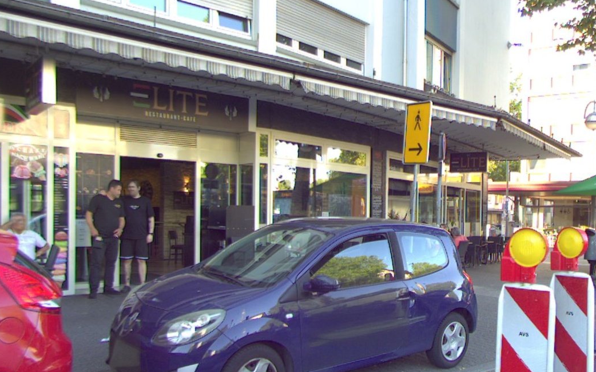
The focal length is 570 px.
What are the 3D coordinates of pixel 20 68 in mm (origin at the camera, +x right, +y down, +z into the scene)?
(-3963, -1606, 8943)

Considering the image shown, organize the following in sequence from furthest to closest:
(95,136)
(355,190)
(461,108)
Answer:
(355,190), (461,108), (95,136)

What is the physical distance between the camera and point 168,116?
1014 cm

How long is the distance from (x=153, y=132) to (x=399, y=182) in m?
7.28

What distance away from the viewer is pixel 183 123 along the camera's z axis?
1106 centimetres

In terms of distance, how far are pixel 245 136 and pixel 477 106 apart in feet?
15.5

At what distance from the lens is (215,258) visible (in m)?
5.47

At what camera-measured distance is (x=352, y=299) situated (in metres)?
4.80

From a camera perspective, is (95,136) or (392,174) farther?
(392,174)

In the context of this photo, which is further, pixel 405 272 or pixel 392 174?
pixel 392 174

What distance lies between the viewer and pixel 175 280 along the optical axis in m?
4.91

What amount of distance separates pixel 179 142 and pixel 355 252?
539 centimetres

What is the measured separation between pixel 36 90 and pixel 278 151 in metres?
4.88

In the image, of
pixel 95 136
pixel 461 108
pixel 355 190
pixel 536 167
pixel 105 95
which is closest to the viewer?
pixel 105 95

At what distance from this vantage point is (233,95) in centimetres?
1085

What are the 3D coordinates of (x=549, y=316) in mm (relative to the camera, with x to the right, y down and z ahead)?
(3812, 1901, 8130)

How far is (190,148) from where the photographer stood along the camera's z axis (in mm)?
11146

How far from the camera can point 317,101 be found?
437 inches

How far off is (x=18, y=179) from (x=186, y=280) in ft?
17.3

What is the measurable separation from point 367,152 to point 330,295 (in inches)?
354

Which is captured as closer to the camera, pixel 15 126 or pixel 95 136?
pixel 15 126

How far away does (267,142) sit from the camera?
36.5 feet

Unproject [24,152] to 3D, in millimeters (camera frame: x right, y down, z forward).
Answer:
(-3930, -447, 8911)
